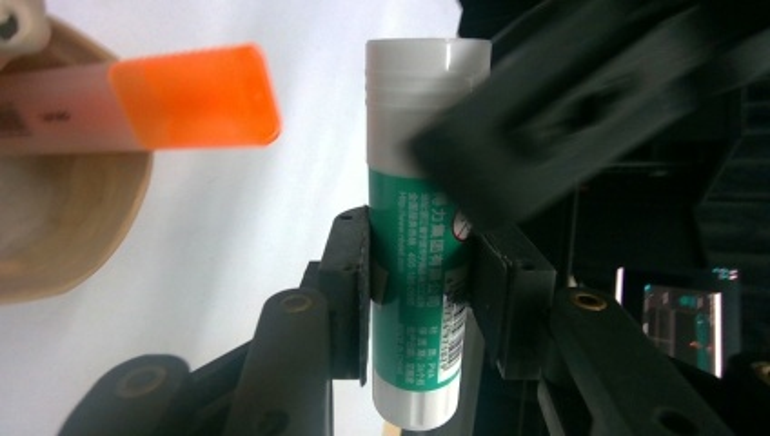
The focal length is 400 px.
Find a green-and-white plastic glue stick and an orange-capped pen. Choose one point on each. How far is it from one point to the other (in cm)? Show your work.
Green-and-white plastic glue stick: pixel (418, 264), depth ≈ 8.6 cm
Orange-capped pen: pixel (187, 97), depth ≈ 9.3 cm
Difference across the image ≈ 6.7 cm
Depth difference = 9.3 - 8.6 = 0.7 cm
Distance = √(difference across the image² + depth difference²) = √(6.7² + 0.7²) = 6.7 cm
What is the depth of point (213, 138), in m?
0.101
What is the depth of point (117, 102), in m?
0.101
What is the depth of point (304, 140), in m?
0.294
